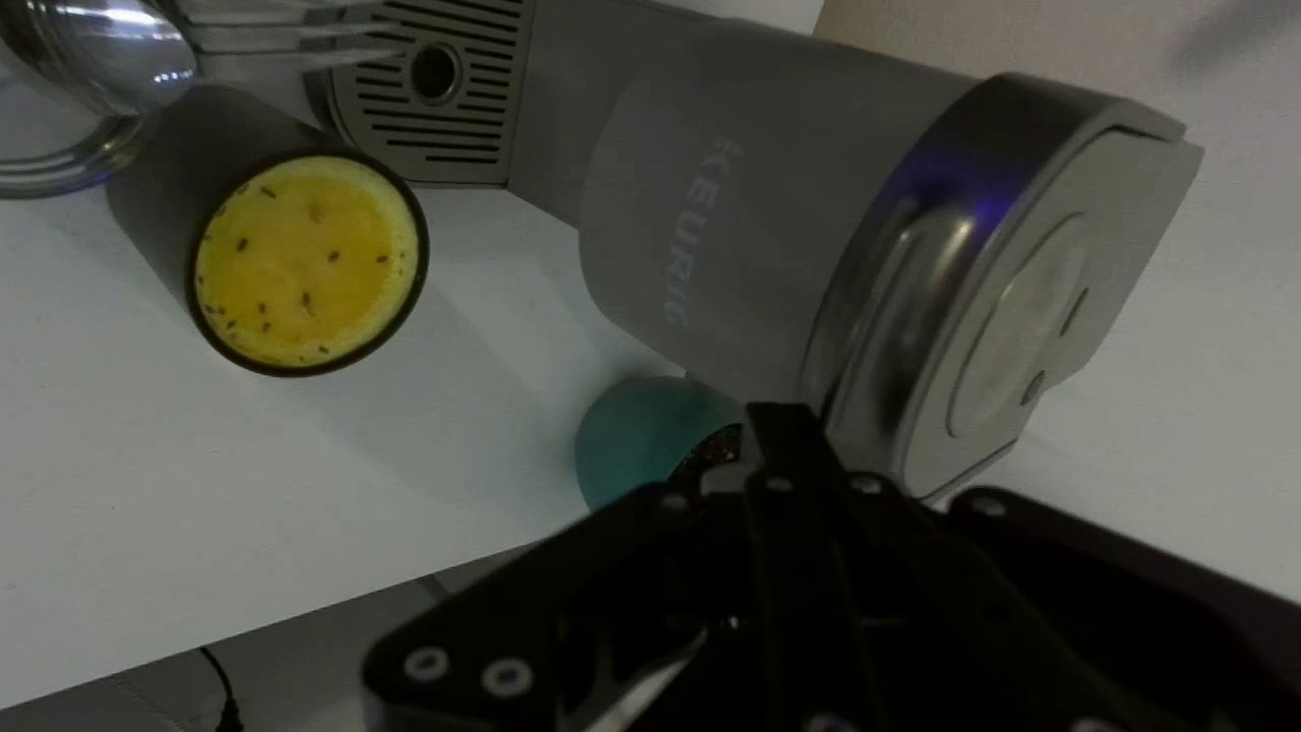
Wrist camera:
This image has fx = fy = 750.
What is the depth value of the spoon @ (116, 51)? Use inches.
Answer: 6.7 in or so.
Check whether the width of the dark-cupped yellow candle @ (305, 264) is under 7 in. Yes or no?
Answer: yes
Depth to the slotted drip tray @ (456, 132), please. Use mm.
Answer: Close to 377 mm.
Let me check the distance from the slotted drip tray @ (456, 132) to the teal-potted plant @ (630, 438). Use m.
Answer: About 0.272 m, straight-line.
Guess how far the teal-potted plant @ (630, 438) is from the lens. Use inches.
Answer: The camera is 22.4 in from the teal-potted plant @ (630, 438).
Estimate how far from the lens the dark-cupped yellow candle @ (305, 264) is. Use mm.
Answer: Roughly 280 mm.
